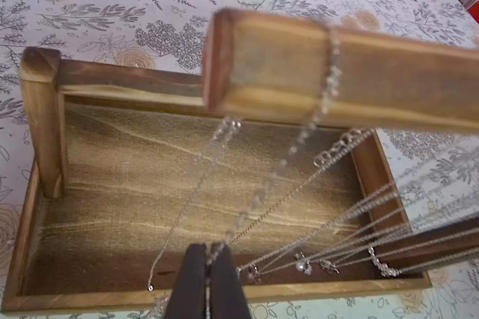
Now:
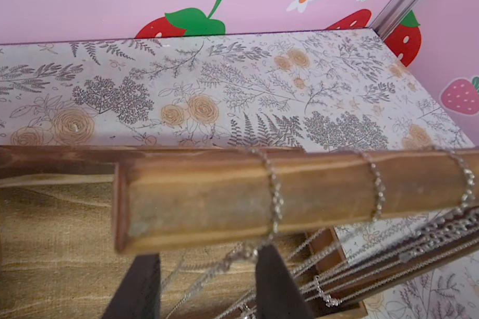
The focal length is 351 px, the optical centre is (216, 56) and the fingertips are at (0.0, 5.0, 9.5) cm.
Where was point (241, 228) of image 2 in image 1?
[359, 103]
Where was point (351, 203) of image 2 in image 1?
out of view
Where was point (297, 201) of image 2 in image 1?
[429, 85]
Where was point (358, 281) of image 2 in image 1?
[426, 249]
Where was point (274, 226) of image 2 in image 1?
[398, 112]
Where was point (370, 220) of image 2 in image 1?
out of view
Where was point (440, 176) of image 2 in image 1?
out of view
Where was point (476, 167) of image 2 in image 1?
out of view
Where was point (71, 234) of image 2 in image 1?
[130, 165]
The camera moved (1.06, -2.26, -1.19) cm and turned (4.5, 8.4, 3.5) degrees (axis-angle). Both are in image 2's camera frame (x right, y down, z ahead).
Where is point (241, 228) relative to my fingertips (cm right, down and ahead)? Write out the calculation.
Same point in image 1: (359, 103)
Lens distortion: small
With the camera's turn undone = (359, 103) rotated by (-4.5, -8.4, -3.5) degrees = (307, 121)
Parallax in y = 121 - 228 = -107 px
Pixels from centre = 121 - 56 = 65 px
Depth = (focal length * move down - pixels from centre * move ahead) / parallax = (351 * (-2.26) - 65 * (-1.19)) / (-107) = (-793.26 - (-77.35)) / (-107) = -715.91 / (-107) = 6.7 cm
Right of the camera ~ 0.5 cm
Down from the camera ~ 3.1 cm
Offset = (right, down, depth) - fingertips = (0.5, 3.1, 6.7) - (0.0, 5.0, 9.5) = (0.5, -1.9, -2.8) cm
Is that point where the fingertips would close? no
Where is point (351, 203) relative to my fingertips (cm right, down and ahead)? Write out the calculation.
Same point in image 1: out of view, so can't triangulate
Estimated depth ~ 8.6 cm
Right of the camera ~ 3.3 cm
Down from the camera ~ 3.4 cm
Offset = (right, down, depth) - fingertips = (3.3, 3.4, 8.6) - (0.0, 5.0, 9.5) = (3.3, -1.6, -0.9) cm
Is that point where the fingertips would close? no
